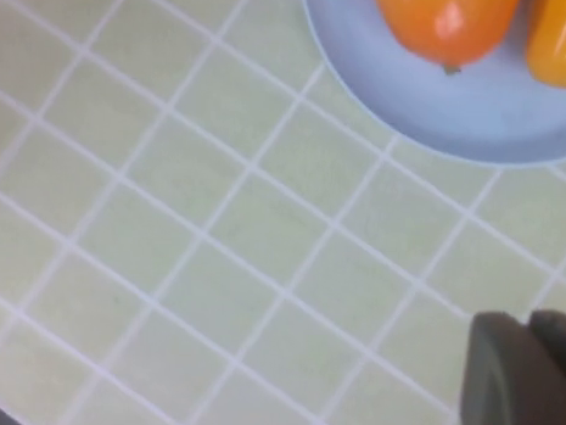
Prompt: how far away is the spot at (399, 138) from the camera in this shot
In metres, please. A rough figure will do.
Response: 0.37 m.

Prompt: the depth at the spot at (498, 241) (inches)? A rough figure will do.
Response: 15 in.

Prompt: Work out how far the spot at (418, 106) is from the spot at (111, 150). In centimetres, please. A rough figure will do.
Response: 15 cm.

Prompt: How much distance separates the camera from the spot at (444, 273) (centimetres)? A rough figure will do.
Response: 37 cm.

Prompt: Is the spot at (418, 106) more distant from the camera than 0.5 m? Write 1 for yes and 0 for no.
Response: 0

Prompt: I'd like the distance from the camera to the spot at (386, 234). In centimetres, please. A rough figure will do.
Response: 37 cm.

